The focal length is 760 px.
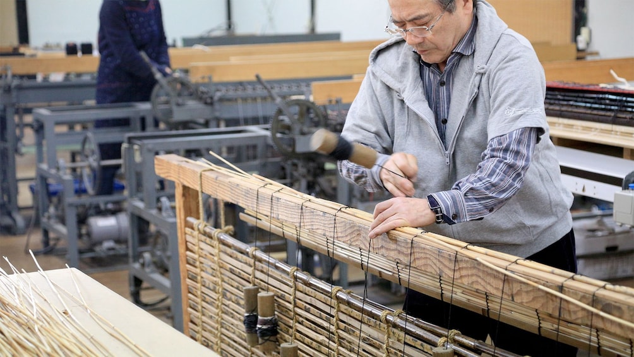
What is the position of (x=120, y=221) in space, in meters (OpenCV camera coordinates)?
(-1.28, 0.28, 4.94)

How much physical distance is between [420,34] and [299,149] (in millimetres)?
2263

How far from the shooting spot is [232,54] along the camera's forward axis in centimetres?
725

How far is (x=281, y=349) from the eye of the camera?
1824mm

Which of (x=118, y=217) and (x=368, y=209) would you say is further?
(x=118, y=217)

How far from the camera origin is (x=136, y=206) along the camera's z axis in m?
3.90

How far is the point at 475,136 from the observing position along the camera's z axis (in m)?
1.71

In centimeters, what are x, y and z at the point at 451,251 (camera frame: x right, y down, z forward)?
(25, 13, 141)

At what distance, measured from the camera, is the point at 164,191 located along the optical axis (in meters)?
4.42

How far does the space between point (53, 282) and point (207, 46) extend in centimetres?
720

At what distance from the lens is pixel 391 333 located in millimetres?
1616

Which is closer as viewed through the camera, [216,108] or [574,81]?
[574,81]

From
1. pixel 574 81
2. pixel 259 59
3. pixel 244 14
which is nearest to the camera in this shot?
pixel 574 81

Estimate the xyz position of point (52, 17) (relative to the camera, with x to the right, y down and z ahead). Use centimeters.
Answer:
(-439, -268, 1266)

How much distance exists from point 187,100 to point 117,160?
649mm

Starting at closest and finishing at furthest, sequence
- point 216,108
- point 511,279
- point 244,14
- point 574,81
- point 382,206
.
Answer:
point 511,279 → point 382,206 → point 574,81 → point 216,108 → point 244,14

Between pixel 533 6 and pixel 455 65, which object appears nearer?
pixel 455 65

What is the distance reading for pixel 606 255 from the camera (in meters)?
4.04

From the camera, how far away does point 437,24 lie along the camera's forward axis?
165cm

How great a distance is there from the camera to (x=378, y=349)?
166 cm

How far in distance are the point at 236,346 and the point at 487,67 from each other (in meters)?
1.07

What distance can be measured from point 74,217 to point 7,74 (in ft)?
5.73

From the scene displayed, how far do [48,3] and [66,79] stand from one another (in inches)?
261
